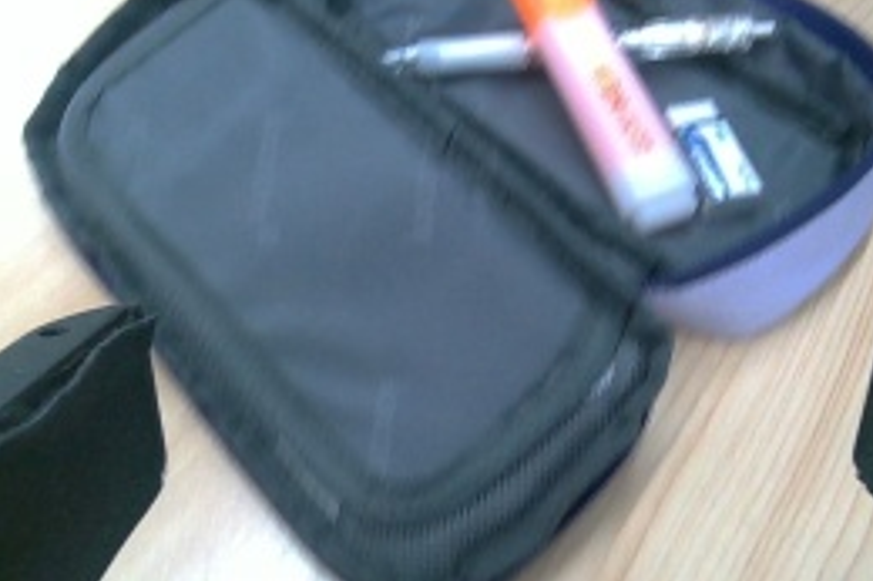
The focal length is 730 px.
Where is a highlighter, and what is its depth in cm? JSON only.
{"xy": [649, 179], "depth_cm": 22.7}
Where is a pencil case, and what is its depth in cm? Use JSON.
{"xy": [391, 283], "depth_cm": 20.0}
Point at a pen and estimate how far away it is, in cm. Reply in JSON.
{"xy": [495, 52], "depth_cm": 25.7}
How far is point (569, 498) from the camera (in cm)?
17.4
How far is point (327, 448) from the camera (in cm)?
18.6
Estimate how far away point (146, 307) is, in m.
0.211
